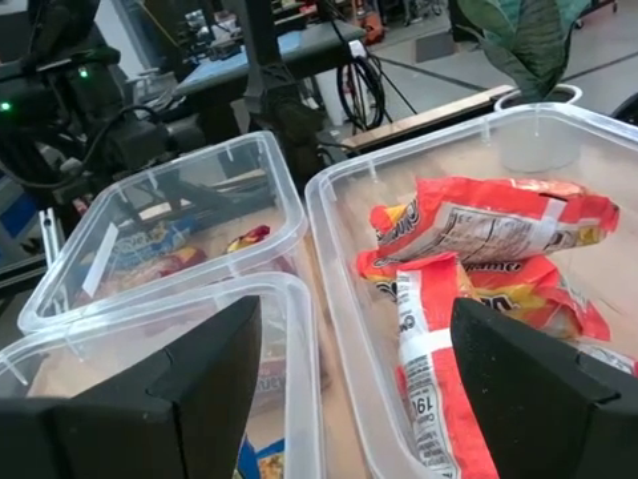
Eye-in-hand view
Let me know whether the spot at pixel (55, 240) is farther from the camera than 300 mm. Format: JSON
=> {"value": true}
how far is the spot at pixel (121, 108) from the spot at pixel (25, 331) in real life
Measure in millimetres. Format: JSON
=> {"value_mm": 323}
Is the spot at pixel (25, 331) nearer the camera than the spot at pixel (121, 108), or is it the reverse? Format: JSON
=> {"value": "spot at pixel (25, 331)"}
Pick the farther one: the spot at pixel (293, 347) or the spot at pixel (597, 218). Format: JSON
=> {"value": "spot at pixel (597, 218)"}
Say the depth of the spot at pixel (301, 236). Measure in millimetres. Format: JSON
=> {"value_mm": 267}
